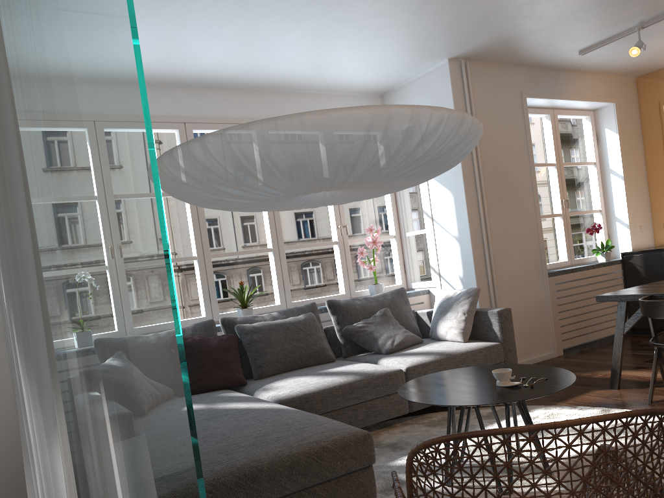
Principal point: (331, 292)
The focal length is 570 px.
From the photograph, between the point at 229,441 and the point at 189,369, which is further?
the point at 189,369

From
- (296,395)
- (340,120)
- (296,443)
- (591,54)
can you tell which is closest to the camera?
(340,120)

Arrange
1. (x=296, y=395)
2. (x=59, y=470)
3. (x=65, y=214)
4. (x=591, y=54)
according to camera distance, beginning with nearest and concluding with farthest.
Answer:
(x=65, y=214), (x=59, y=470), (x=296, y=395), (x=591, y=54)

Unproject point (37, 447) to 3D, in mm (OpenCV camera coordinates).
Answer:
(-841, 442, 1637)

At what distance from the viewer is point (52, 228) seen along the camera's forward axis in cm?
173

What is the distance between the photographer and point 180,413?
0.79 meters

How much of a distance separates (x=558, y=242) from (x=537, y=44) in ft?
76.1

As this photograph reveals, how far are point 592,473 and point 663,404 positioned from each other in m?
2.07

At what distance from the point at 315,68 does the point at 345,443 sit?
340cm

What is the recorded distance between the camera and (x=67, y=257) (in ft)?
5.04

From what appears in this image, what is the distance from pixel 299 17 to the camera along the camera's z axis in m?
3.77

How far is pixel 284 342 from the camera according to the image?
13.6 feet

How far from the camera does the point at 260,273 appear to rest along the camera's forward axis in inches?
2134

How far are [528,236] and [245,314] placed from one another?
274 cm

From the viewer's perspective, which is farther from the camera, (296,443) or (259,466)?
(296,443)

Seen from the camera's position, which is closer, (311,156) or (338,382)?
(311,156)

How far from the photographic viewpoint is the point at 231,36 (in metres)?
3.91

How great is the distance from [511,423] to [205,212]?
52906 mm

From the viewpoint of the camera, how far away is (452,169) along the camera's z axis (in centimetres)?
508

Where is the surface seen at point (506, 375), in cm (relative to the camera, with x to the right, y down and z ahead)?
(81, 39, 267)

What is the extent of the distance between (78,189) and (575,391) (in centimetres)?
387

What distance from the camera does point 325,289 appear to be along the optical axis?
54058mm

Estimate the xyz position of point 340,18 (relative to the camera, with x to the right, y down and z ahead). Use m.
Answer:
(0.05, -1.84, 3.86)
